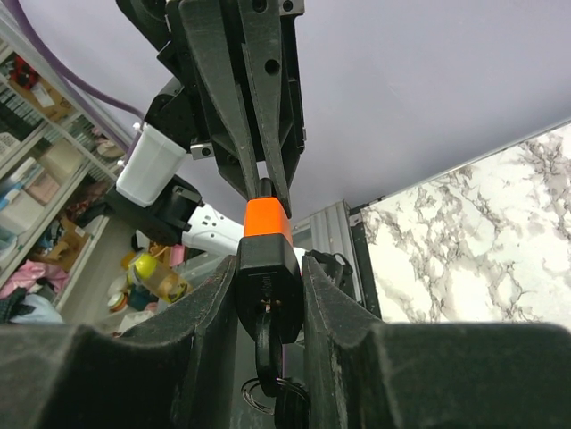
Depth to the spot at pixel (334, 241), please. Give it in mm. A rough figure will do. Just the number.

772

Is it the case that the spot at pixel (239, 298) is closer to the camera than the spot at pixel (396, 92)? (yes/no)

yes

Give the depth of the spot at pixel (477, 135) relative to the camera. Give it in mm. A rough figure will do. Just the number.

717

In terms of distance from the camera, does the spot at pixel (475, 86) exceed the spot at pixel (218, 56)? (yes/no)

yes

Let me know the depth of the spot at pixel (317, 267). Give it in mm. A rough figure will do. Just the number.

123

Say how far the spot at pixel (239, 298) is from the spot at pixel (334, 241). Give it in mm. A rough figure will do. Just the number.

665

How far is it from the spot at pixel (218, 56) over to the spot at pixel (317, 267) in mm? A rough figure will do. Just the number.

125

